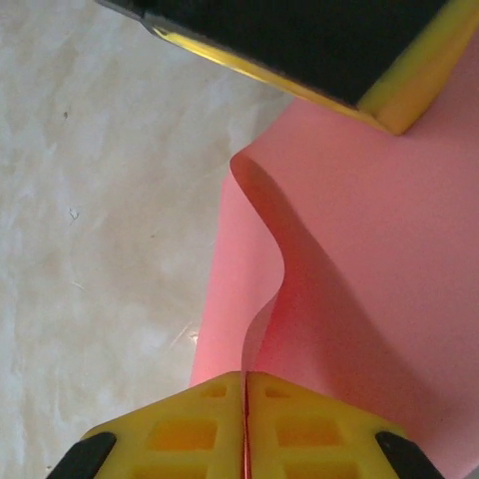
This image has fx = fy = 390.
Lining up the fingers on the pink sheet @ (388, 266) means moving them 3.4 centimeters right and 2.7 centimeters up.
